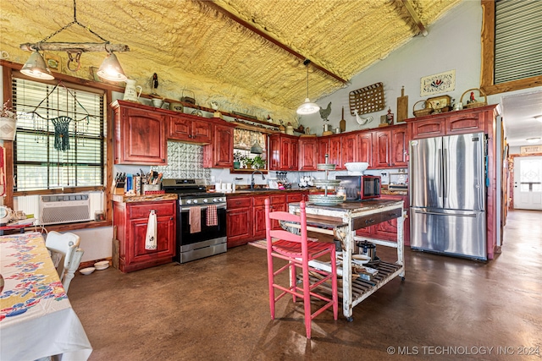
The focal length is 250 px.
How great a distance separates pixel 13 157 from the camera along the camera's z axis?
3029 mm

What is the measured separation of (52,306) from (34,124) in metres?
3.53

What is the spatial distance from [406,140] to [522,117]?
3286 mm

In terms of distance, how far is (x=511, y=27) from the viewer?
417 cm

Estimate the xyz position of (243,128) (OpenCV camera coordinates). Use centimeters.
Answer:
(-60, -113, 546)

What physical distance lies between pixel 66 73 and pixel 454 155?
5867 mm

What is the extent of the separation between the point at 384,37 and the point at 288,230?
16.1ft

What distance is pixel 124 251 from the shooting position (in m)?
3.33

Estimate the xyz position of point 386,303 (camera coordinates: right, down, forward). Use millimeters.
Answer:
(1147, 1227, 2473)

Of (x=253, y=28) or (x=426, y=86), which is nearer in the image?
(x=253, y=28)

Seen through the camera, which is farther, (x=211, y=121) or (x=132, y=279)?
(x=211, y=121)

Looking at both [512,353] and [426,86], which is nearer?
[512,353]

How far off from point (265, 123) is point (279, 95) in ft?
2.69

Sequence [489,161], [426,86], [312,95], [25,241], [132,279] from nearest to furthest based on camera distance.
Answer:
[25,241]
[132,279]
[489,161]
[426,86]
[312,95]

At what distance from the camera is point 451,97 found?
15.4 feet

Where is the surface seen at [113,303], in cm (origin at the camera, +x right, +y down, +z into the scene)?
(-158, 124, 249)

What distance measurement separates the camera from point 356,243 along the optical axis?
3188mm

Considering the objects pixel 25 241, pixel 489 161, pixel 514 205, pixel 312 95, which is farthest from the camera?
pixel 514 205

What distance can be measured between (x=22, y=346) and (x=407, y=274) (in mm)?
3636

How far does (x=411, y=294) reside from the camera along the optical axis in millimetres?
2658

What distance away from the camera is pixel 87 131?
3615 mm

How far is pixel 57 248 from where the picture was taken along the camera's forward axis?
1.63 m

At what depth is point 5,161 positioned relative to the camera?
2936 millimetres
